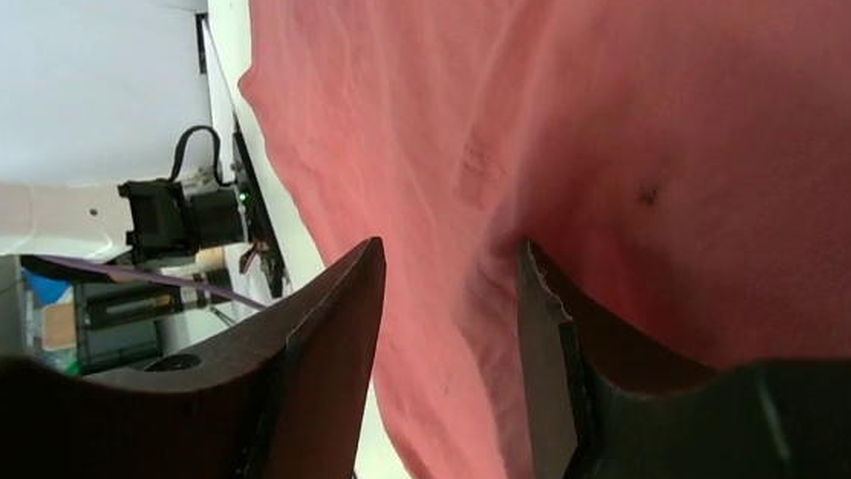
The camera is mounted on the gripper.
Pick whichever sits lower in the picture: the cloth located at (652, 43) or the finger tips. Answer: The finger tips.
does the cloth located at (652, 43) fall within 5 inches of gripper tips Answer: Yes.
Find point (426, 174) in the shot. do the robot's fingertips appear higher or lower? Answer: Lower.
